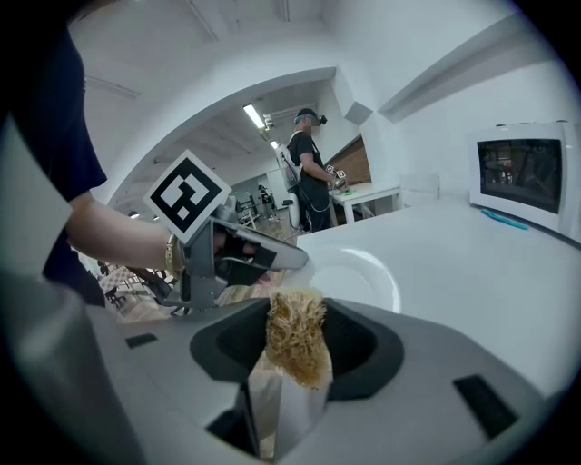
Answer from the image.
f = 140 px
How much more remote from the camera is pixel (251, 187) than pixel (390, 159)? Answer: 387.4 centimeters
I'd like the distance from the camera to the scrubber at (294, 344). Answer: 8.8 centimeters
Pixel (342, 133) and pixel (337, 315): which of them is farther from the lens? Answer: Pixel (342, 133)
